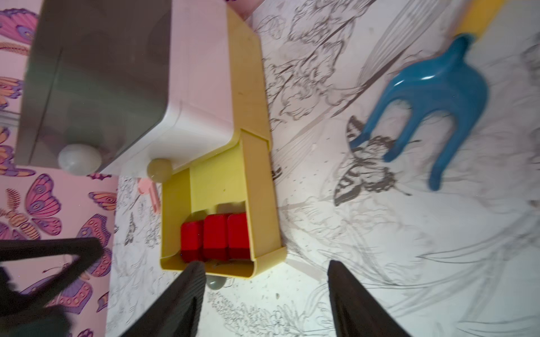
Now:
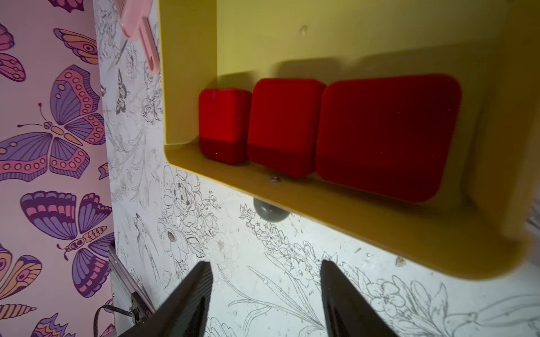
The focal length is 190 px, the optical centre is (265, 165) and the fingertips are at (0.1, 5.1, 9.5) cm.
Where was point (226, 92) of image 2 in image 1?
[193, 223]
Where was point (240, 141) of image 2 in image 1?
[200, 248]
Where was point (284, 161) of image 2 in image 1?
[218, 253]
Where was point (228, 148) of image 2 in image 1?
[195, 253]
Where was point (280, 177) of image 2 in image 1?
[218, 263]
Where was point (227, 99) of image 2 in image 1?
[194, 226]
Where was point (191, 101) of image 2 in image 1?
[176, 229]
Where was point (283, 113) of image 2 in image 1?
[215, 230]
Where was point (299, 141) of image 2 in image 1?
[221, 242]
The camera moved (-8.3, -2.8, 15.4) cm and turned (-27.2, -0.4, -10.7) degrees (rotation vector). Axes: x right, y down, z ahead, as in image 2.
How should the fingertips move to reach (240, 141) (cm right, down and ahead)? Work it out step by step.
Same point in image 1: (200, 248)
Lens distortion: small
With the camera's turn undone = (200, 248) rotated by (27.2, 0.4, 10.7) degrees = (201, 141)
Parallax in x = 201 - 240 = -39 px
Pixels from centre = 201 - 265 = -64 px
Depth = (focal length × move right - pixels from centre × move ahead) / parallax = (190 × (-8.3) - (-64) × 15.4) / (-39) = (-1577 - (-985.6)) / (-39) = -591.4 / (-39) = 15.2 cm
Right of the camera ≈ -1.9 cm
Down from the camera ≈ -1.8 cm
Offset = (right, down, depth) - fingertips = (-1.9, -1.8, 15.2) - (0.1, 5.1, 9.5) = (-2.0, -6.9, 5.7) cm
Between the fingers? no
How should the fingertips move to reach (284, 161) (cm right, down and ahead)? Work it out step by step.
Same point in image 1: (218, 253)
Lens distortion: small
With the camera's turn undone = (218, 253) rotated by (27.2, 0.4, 10.7) degrees = (217, 149)
Parallax in x = 217 - 284 = -67 px
Pixels from centre = 217 - 265 = -48 px
Depth = (focal length × move right - pixels from centre × move ahead) / parallax = (190 × (-8.3) - (-48) × 15.4) / (-67) = (-1577 - (-739.2)) / (-67) = -837.8 / (-67) = 12.5 cm
Right of the camera = (x - centre x) × depth / focal length = (284 - 265) × 12.5 / 190 = 1.2 cm
Down from the camera = (y - centre y) × depth / focal length = (161 - 165) × 12.5 / 190 = -0.3 cm
Offset = (right, down, depth) - fingertips = (1.2, -0.3, 12.5) - (0.1, 5.1, 9.5) = (1.1, -5.4, 3.0) cm
Between the fingers? no
